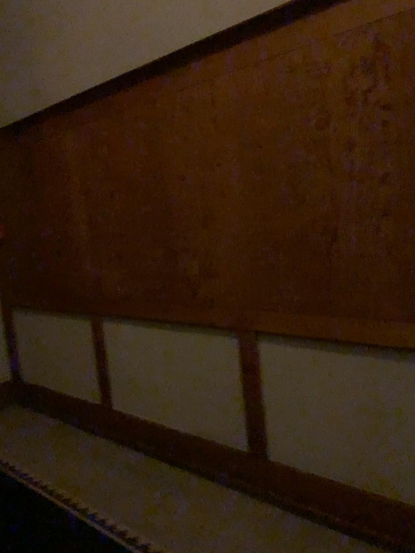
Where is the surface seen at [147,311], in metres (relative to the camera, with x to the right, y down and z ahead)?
(-0.36, 0.24, 2.76)

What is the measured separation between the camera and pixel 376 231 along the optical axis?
1776mm

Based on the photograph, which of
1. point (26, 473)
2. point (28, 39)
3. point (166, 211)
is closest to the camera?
point (166, 211)

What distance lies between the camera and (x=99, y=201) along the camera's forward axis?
2885 millimetres

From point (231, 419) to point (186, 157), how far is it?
139 centimetres

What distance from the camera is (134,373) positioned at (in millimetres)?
2967

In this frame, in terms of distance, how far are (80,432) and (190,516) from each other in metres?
1.36

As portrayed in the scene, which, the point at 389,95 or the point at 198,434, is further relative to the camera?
the point at 198,434

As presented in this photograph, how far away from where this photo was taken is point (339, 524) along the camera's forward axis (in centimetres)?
205

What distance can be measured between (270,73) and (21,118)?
2.18 metres

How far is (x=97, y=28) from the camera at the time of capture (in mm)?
2719

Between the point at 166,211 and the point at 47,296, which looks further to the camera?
the point at 47,296

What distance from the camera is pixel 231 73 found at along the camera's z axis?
83.1 inches

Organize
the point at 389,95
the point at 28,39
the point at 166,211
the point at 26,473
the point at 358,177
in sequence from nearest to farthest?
the point at 389,95, the point at 358,177, the point at 166,211, the point at 26,473, the point at 28,39

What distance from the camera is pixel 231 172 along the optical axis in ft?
7.19

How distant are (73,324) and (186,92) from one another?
1853 millimetres

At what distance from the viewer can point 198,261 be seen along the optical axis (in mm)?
2416

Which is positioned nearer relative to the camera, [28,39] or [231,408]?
[231,408]

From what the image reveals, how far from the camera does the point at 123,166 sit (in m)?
2.69

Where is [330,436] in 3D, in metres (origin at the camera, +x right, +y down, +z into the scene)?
(0.56, 0.74, 2.08)

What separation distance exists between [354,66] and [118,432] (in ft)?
8.43

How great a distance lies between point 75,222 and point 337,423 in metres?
2.05

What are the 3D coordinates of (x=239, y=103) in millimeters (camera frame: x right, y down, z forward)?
(151, -756, 2102)
